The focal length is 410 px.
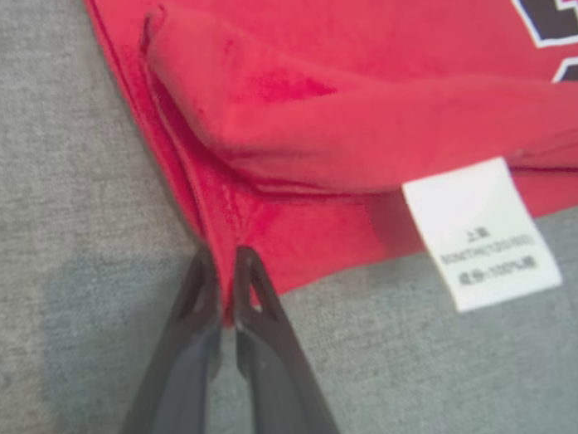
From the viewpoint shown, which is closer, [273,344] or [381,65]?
[273,344]

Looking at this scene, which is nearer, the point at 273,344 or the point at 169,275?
the point at 273,344

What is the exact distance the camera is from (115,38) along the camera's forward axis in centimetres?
9.4

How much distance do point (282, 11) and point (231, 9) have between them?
1.5 cm

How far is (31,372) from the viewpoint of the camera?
0.080m

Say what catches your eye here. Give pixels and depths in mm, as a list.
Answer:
- garment (336,36): 120 mm

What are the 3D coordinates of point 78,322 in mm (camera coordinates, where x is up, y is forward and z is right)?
(-24, 84, -47)

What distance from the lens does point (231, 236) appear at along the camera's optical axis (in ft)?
0.323

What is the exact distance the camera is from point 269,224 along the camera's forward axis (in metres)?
0.104

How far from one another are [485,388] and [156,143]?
0.406ft

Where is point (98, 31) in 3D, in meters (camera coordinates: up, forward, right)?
(0.045, 0.094, -0.046)

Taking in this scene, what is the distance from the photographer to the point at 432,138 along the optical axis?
105 mm

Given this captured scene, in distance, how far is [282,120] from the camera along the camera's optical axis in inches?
3.69

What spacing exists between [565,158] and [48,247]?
0.466ft

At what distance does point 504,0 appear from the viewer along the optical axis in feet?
0.482

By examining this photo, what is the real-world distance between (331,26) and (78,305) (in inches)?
3.99

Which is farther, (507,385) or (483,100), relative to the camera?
(507,385)

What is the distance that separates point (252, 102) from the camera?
0.099 metres
